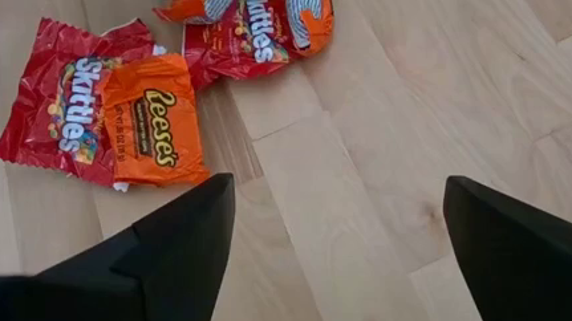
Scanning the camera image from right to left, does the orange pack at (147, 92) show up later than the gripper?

yes

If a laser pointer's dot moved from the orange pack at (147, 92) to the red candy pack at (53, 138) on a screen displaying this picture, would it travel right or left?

left

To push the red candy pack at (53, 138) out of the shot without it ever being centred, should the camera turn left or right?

right

